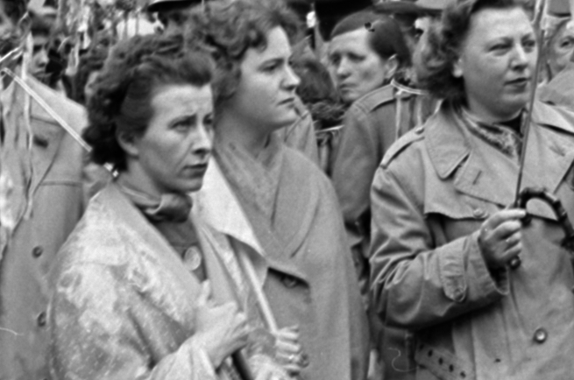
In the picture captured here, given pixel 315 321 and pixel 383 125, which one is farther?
pixel 383 125

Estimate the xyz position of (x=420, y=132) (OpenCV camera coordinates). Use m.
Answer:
(0.36, -0.16, 5.31)

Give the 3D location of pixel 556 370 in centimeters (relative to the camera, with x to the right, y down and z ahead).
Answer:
(67, 45, 494)

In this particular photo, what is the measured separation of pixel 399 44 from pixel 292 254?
2184 millimetres

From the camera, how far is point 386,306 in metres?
5.10

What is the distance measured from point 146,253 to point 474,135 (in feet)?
4.49

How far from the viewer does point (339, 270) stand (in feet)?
17.2

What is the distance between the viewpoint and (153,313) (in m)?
4.07

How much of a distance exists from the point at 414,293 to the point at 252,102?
712 mm

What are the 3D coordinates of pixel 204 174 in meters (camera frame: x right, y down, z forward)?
(-0.19, -0.04, 4.54)

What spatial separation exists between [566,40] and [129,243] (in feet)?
10.1

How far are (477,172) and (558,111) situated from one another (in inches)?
13.3

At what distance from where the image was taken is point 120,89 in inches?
175

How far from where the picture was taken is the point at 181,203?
14.3 feet

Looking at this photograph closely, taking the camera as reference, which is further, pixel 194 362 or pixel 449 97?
pixel 449 97

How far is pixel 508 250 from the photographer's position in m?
4.80

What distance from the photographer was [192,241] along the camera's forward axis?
14.5 feet

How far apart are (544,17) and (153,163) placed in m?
1.66

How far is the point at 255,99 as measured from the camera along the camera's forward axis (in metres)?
5.25

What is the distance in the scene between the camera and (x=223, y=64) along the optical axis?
5.25 meters

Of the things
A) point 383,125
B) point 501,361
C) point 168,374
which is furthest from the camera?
point 383,125

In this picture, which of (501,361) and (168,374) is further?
(501,361)

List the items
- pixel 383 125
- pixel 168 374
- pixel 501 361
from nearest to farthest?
pixel 168 374, pixel 501 361, pixel 383 125
